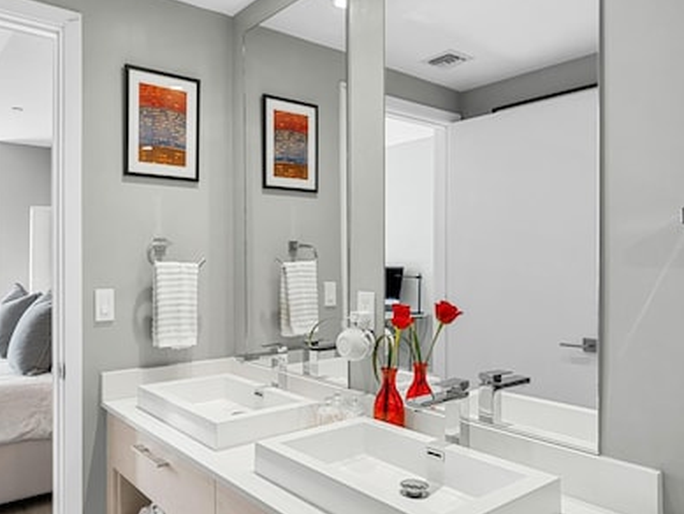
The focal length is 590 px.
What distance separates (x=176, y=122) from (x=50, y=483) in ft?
6.91

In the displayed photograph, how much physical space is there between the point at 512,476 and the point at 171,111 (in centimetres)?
173

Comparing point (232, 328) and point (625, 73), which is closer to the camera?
point (625, 73)

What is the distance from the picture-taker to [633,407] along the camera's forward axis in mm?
1299

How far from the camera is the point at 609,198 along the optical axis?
4.34ft

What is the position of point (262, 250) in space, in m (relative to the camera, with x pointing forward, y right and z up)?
(2.32, -0.32, 0.03)

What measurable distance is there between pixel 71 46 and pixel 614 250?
1.82 m

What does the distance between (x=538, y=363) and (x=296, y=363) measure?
927mm

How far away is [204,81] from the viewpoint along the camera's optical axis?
2.35 m

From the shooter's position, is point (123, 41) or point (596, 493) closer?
point (596, 493)

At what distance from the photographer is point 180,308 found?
2.20m

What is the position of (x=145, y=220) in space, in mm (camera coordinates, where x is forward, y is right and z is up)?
(2196, -761, 139)

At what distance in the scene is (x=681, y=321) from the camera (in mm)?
1225

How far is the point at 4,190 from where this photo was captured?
4630mm

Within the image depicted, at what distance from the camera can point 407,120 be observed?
5.85 feet

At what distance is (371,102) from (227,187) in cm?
83

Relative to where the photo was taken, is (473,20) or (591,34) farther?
(473,20)

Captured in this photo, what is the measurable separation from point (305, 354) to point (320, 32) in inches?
44.7

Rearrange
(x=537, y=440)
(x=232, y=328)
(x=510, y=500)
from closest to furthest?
(x=510, y=500)
(x=537, y=440)
(x=232, y=328)

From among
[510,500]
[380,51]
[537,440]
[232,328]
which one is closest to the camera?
[510,500]

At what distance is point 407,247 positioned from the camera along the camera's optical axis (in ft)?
5.84

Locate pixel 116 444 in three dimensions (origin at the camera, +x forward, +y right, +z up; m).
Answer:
(2.03, -0.80, -0.67)

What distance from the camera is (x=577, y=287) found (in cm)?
142
